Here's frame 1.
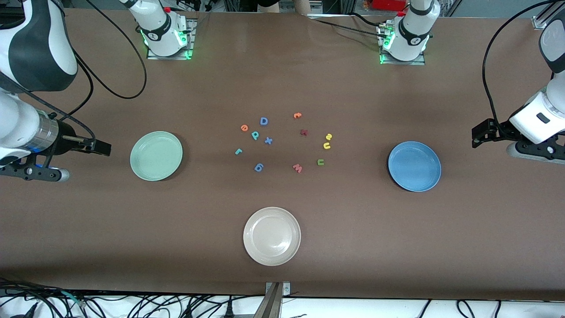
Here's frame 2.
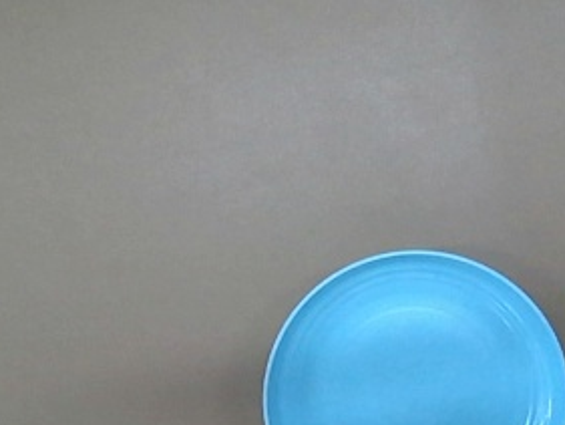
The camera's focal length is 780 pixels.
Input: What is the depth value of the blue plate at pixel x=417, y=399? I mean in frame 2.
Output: 0.510 m, roughly.
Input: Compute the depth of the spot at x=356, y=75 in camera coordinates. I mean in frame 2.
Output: I'd estimate 0.519 m.
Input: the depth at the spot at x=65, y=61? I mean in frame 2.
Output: Close to 0.539 m.
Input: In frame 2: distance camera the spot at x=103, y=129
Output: It's 0.537 m away.
